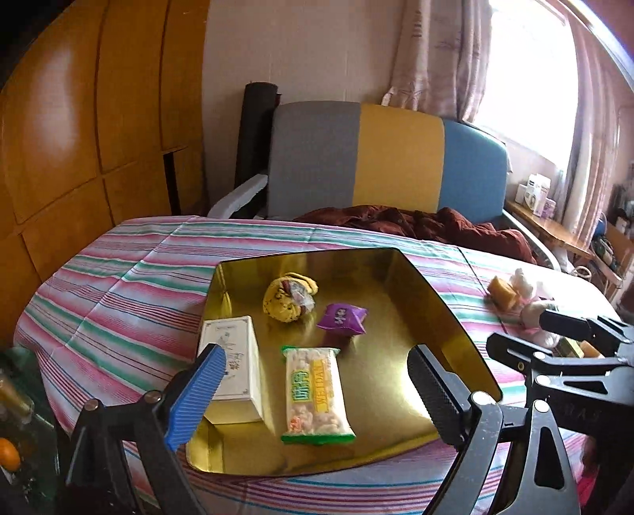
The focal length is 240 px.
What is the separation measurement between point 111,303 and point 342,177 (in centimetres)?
92.5

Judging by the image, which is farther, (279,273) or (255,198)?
(255,198)

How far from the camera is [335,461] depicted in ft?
0.557

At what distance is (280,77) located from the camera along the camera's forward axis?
37.39 inches

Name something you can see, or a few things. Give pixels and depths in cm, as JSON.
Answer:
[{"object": "purple packet", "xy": [343, 318], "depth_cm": 27.8}, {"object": "gold tray", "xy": [396, 396], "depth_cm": 22.5}, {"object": "green-edged snack pack", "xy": [315, 392], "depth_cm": 20.2}, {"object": "white box", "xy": [234, 365], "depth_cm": 19.2}]

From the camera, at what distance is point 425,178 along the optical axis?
90.4 centimetres

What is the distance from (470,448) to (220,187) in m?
1.563

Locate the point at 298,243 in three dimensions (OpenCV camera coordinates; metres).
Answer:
(-0.033, -0.068, 0.482)

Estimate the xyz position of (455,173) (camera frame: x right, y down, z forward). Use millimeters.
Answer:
(615, -457, 873)

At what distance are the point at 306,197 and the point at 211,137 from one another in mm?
760

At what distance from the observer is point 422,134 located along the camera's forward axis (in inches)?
33.16

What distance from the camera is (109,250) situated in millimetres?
450

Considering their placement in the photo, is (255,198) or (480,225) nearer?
(480,225)

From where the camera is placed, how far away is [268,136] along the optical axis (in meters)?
1.012

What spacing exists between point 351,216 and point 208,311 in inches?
22.57

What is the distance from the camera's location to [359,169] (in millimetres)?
937

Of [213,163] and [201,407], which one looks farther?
[213,163]

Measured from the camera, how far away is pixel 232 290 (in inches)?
13.85
